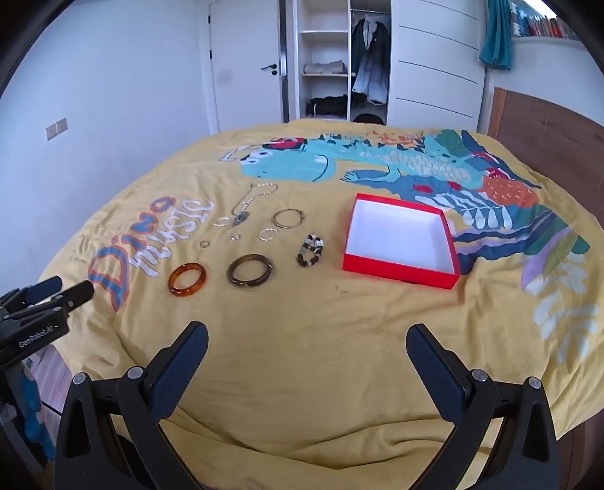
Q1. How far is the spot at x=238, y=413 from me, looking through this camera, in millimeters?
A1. Depth: 223 mm.

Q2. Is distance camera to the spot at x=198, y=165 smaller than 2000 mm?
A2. yes

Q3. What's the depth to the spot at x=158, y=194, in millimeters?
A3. 638 mm from the camera.

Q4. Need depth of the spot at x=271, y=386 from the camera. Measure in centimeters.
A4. That's 25.0 cm.

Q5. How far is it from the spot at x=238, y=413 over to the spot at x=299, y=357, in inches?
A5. Looks like 4.2 in.

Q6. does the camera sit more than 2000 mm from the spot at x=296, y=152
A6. no

